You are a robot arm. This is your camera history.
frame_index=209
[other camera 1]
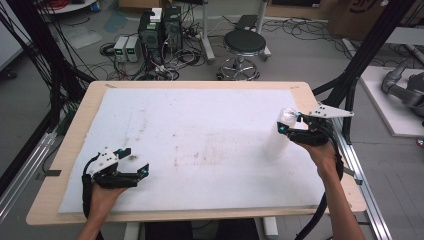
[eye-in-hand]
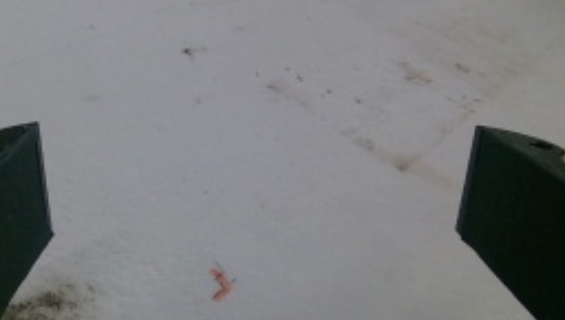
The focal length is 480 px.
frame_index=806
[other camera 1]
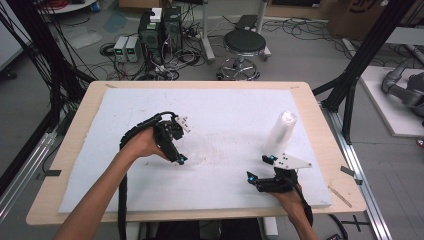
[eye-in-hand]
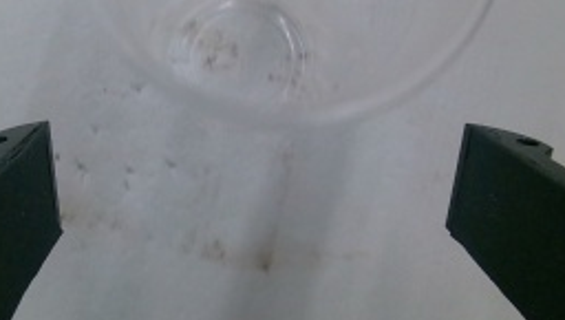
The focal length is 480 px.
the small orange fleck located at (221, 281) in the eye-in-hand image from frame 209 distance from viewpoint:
6 inches
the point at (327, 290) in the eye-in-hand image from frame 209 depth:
6 inches
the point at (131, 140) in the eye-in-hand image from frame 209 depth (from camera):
7 inches
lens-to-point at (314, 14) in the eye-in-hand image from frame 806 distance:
7 inches
